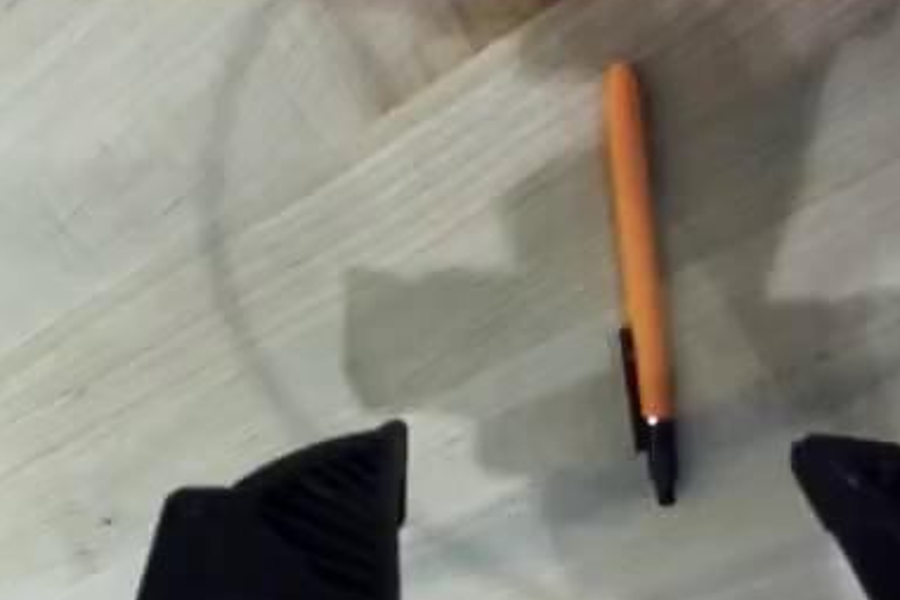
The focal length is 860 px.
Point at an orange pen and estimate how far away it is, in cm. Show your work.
Position in the image: (631, 253)
Edges: (618, 65), (661, 505)
Span in the image = sqrt((661 - 618)^2 + (505 - 65)^2) = 442 px
Actual span ≈ 14.4 cm
Distance from the camera = focal length * actual span / span in the image = 860 * 14.4 / 442 = 28.0 cm
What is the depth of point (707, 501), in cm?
30.4
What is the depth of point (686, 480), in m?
0.303
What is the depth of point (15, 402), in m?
0.331
